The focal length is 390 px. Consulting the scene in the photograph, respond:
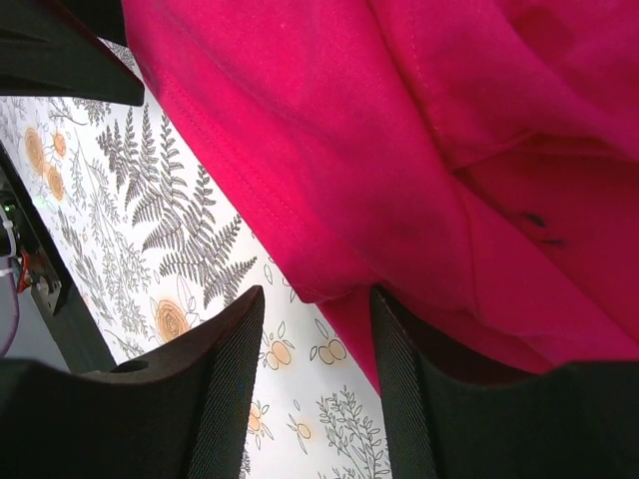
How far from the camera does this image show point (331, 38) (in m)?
0.10

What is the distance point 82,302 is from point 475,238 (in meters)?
0.36

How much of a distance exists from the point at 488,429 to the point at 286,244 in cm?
11.4

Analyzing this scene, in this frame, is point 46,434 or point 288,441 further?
point 288,441

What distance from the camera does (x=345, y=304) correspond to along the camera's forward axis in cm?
15.4

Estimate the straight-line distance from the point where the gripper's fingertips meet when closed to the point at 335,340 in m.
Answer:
0.03

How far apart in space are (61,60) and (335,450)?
208 millimetres

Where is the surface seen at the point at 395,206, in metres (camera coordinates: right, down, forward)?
(0.022, -0.011, 0.112)

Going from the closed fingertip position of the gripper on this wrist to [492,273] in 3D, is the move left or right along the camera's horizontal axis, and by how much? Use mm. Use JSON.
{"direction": "right", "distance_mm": 47}

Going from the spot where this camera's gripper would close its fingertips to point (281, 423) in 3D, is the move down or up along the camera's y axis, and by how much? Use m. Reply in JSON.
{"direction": "down", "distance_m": 0.078}

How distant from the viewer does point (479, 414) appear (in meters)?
0.05

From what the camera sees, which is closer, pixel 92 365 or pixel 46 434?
pixel 46 434

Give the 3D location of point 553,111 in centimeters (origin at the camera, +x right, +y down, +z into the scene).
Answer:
(5.0, -2.9, 8.3)

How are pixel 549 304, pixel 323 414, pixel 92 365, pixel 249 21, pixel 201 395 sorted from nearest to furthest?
1. pixel 201 395
2. pixel 549 304
3. pixel 249 21
4. pixel 323 414
5. pixel 92 365

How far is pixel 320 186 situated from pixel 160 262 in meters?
0.16

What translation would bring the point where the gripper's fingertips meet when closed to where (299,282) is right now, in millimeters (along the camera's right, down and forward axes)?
(-7, -4, 4)

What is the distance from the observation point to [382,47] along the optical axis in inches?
3.95

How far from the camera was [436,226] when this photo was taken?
0.11 meters

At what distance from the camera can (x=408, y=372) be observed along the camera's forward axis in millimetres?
83

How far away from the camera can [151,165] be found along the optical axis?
228 mm

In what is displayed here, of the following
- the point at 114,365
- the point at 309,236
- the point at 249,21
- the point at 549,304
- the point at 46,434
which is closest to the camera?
the point at 46,434

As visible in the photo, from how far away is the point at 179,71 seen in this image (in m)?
0.17

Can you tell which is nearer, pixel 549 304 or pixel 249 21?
pixel 549 304

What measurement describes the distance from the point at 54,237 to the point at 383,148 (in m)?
0.36

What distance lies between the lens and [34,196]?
360mm

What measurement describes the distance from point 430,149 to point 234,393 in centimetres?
8.0

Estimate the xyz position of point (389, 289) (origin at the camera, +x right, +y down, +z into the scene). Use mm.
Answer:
(25, 16, 138)
